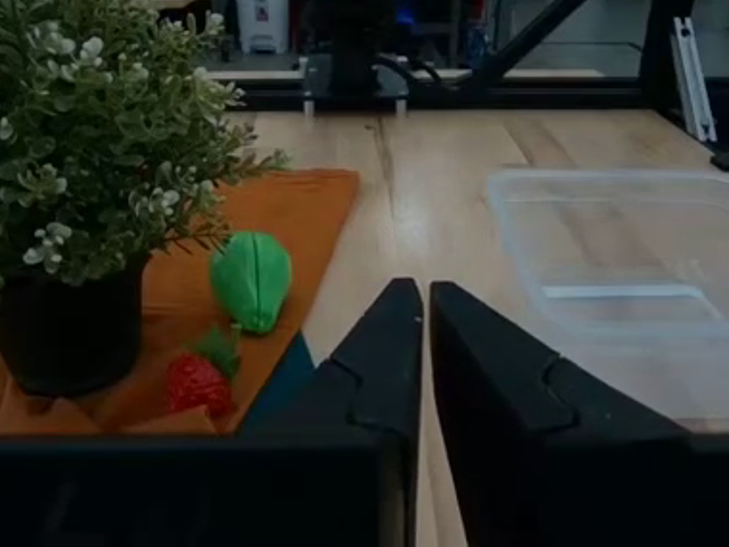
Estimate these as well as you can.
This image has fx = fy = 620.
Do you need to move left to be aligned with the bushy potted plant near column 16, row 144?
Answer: yes
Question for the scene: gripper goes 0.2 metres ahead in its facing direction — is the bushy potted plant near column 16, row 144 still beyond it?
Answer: no
